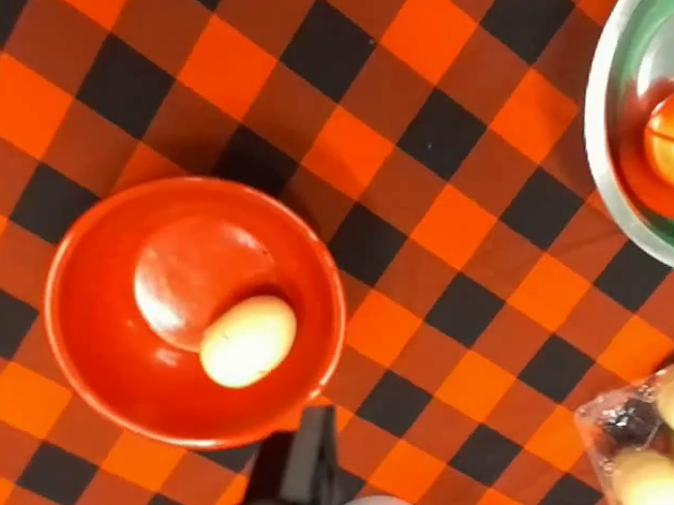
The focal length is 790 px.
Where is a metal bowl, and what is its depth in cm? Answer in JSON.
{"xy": [601, 162], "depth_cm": 40.9}
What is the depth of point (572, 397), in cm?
55.6
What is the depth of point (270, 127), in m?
0.45
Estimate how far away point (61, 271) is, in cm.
42.3
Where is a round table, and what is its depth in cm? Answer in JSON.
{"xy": [512, 311], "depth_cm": 52.1}
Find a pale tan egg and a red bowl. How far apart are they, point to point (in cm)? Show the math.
Pale tan egg: at (249, 341), depth ≈ 45.8 cm
Red bowl: at (111, 323), depth ≈ 47.7 cm
Offset across the image ≈ 8.8 cm
Depth offset = 47.7 − 45.8 = 1.9 cm
Distance = √(offset across the image² + depth offset²) = √(8.8² + 1.9²) = 9.0 cm
